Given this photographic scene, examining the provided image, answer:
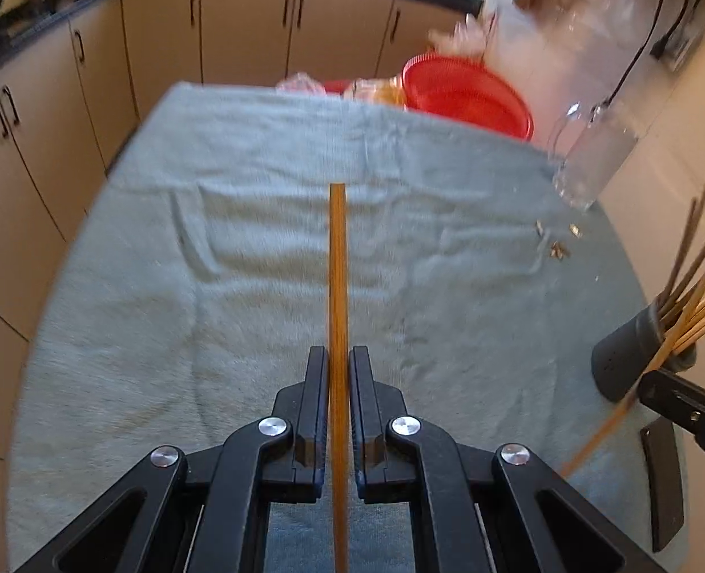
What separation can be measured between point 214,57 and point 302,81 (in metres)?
0.720

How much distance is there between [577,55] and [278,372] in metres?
0.928

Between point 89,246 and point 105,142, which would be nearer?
point 89,246

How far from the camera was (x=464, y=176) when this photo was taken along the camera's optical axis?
417 mm

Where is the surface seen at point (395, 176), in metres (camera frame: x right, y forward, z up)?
(0.050, 0.386, 0.126)

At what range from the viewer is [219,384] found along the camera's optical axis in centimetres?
22.7

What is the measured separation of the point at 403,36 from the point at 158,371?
1.415 metres

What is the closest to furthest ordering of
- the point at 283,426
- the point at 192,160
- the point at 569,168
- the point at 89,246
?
1. the point at 283,426
2. the point at 89,246
3. the point at 192,160
4. the point at 569,168

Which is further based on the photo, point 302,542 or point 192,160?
point 192,160

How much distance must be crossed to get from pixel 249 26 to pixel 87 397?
1390 millimetres

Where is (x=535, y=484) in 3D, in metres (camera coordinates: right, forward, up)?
(0.039, 0.058, -0.042)

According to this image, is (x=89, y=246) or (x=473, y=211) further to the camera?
(x=473, y=211)

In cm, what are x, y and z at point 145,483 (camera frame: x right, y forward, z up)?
(-4.4, 5.7, -4.3)

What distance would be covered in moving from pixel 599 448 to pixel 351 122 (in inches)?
19.05

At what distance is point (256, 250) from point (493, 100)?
0.839m

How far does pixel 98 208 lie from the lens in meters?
0.274

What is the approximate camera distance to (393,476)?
0.070m

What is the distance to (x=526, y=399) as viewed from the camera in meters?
0.270

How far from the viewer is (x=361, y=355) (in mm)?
112

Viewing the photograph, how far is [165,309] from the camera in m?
0.245

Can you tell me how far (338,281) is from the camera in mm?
134

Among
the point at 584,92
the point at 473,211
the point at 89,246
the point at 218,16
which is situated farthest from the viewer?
the point at 218,16

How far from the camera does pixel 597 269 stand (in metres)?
0.388
